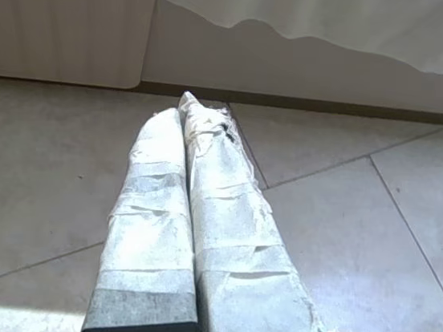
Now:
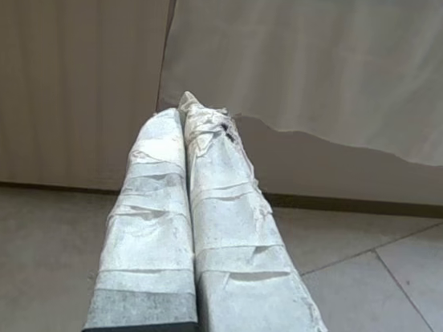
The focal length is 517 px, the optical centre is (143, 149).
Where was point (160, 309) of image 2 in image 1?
on the gripper
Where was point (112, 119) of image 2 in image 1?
[105, 15]
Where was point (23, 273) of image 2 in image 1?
[11, 171]
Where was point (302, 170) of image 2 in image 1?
[307, 74]
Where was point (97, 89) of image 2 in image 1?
out of view
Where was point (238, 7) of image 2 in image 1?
out of view
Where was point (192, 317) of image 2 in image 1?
on the gripper
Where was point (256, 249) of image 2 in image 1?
on the gripper
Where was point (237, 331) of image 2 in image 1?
on the gripper
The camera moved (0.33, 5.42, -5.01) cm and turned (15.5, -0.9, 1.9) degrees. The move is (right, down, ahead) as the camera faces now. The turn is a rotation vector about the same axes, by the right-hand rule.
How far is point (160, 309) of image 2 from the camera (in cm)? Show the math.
In image 1: it moves with the camera, so can't triangulate
Estimated depth ≈ 8.2 cm
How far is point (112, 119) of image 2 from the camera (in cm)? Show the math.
In image 1: (105, 15)
Lens distortion: small
Without the rotation = (105, 15) rotated by (-15.5, 0.9, -1.9) degrees = (112, 159)
Shift in y = 159 - 119 = 40 px
Pixels from centre = 159 - 149 = 10 px
Depth = (focal length · move down - pixels from centre · move ahead) / shift = (517 · 5.42 - 10 · (-5.01)) / 40 = (2802.14 - (-50.1)) / 40 = 2852.24 / 40 = 71.3 cm
